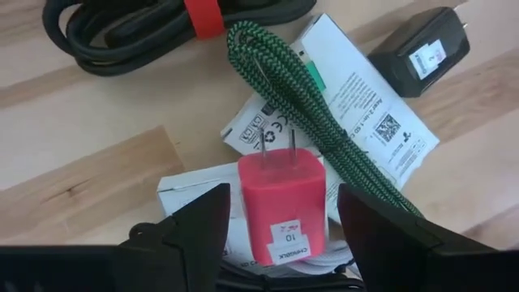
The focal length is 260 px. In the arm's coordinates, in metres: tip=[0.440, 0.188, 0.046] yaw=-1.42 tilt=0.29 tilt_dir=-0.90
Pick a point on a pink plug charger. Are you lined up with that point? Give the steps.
Pink plug charger: at (281, 173)
Spot straight below the gripper: (286, 192)
Gap right in the image ≈ -0.003 m
Gap up in the image ≈ 0.009 m
Image right, in the arm's axes = (cos(yaw), sin(yaw)) = (cos(-1.42), sin(-1.42)) = (0.150, -0.989)
Image up, in the arm's axes = (-sin(yaw), cos(yaw)) = (0.989, 0.150)
Move = gap right * image right + gap up * image up = -0.003 * (0.150, -0.989) + 0.009 * (0.989, 0.150) = (0.008, 0.004) m
Goal = tip + move = (0.440, 0.188) + (0.008, 0.004) = (0.448, 0.192) m
Distance to move = sqrt(0.008^2 + 0.004^2) = 0.009 m
Lined up (within 0.02 m)? 0.009 < 0.02, so yes
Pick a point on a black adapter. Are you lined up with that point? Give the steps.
Black adapter: at (426, 47)
Spot straight below the gripper: (286, 192)
Gap right in the image ≈ 0.082 m
Gap up in the image ≈ 0.063 m
Image right, in the arm's axes = (cos(yaw), sin(yaw)) = (cos(-1.42), sin(-1.42)) = (0.150, -0.989)
Image up, in the arm's axes = (-sin(yaw), cos(yaw)) = (0.989, 0.150)
Move = gap right * image right + gap up * image up = 0.082 * (0.150, -0.989) + 0.063 * (0.989, 0.150) = (0.075, -0.072) m
Goal = tip + move = (0.440, 0.188) + (0.075, -0.072) = (0.515, 0.116) m
Distance to move = sqrt(0.075^2 + (-0.072)^2) = 0.104 m
Lined up (within 0.02 m)? 0.104 >= 0.02, so no
